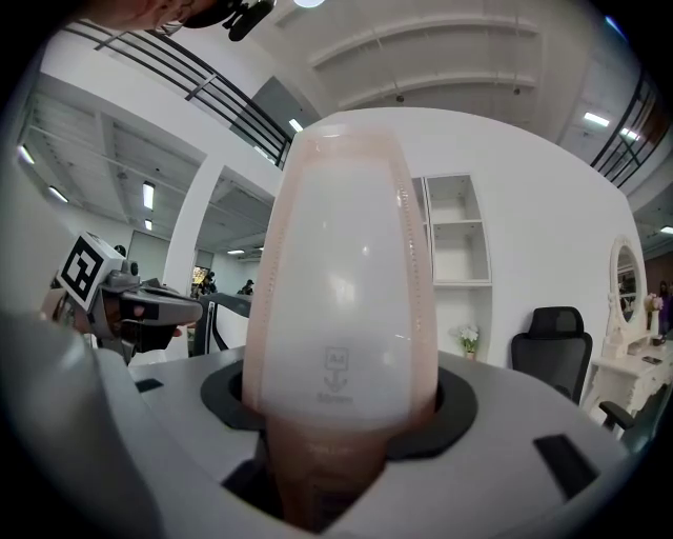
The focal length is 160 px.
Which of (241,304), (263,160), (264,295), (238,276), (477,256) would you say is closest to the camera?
(264,295)

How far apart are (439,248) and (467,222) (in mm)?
259

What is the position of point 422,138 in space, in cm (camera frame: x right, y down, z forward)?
(69.6, -106.7, 101.2)

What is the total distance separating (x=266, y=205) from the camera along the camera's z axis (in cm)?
212.9

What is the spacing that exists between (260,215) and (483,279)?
289.4cm

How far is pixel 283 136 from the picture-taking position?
204.3 centimetres

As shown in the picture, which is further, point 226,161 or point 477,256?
point 226,161

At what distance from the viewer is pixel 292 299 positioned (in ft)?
0.230

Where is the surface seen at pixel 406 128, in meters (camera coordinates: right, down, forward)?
(0.617, -1.249, 1.101)

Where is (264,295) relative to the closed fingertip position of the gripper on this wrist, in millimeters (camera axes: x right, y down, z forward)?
(-27, -40, -37)

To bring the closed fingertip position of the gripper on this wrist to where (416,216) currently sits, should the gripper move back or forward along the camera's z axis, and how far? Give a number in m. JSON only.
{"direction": "back", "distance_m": 0.031}

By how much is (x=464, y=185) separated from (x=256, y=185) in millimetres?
1962

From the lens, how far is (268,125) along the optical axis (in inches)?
74.38

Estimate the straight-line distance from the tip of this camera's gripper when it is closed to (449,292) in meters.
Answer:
0.948

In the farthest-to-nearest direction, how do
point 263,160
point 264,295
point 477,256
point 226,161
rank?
point 263,160, point 226,161, point 477,256, point 264,295

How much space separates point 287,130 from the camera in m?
2.114

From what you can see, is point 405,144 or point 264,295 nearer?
point 264,295

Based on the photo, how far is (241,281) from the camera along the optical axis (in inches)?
189.91

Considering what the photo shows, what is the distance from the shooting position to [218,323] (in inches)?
35.14

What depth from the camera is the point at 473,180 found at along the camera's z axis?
0.618 meters

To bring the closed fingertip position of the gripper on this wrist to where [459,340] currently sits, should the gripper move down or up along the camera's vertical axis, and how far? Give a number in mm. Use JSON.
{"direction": "down", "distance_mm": 336}

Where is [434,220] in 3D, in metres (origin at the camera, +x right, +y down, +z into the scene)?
(0.615, -0.298, 0.901)

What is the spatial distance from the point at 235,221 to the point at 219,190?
113.0cm

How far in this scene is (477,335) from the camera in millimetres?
600

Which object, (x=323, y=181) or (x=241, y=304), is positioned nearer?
(x=323, y=181)

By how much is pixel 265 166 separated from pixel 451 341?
2453mm

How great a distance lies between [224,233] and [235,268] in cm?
205.9
